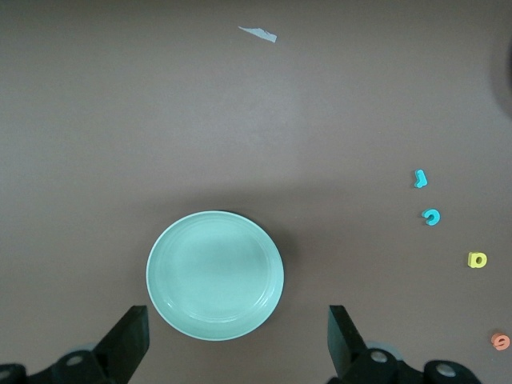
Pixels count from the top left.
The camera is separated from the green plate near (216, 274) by 470 mm.
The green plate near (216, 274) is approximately 198 mm in width.
